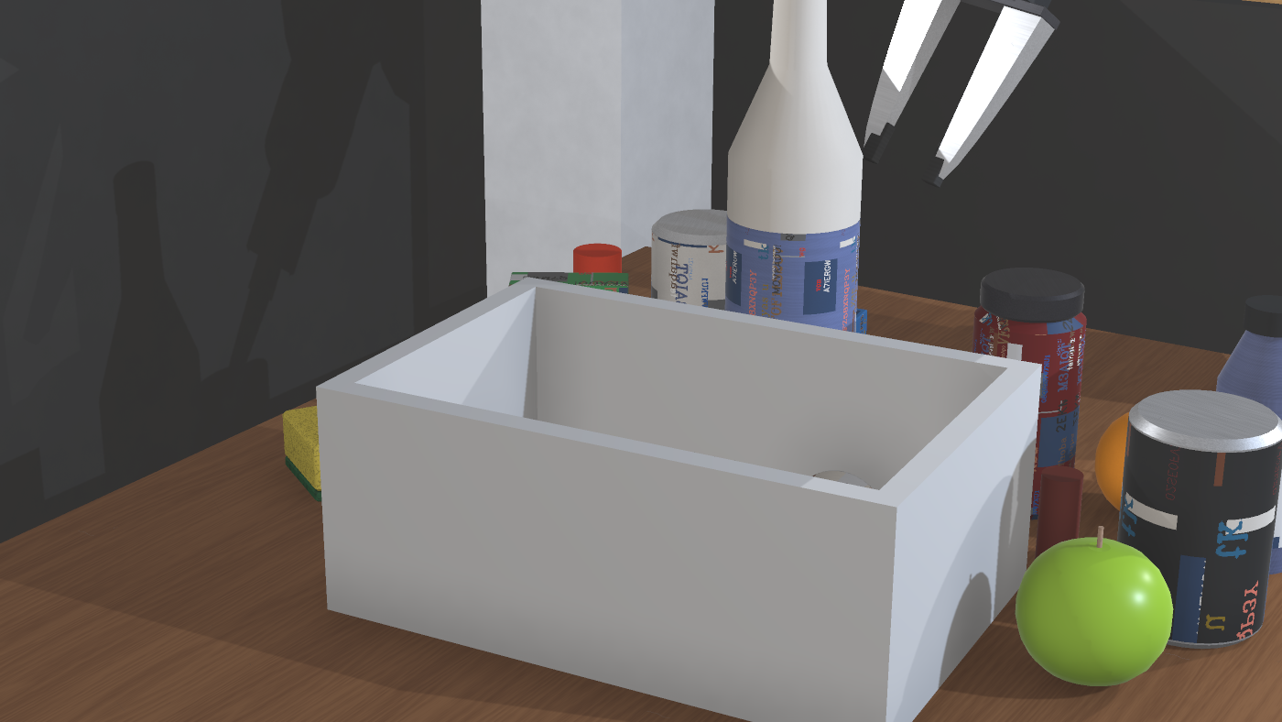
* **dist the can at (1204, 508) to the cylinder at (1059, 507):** 4.4 in
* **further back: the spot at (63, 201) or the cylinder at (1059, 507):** the spot at (63, 201)
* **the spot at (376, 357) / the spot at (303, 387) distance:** 21.4 in
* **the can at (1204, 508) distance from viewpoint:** 38.5 in
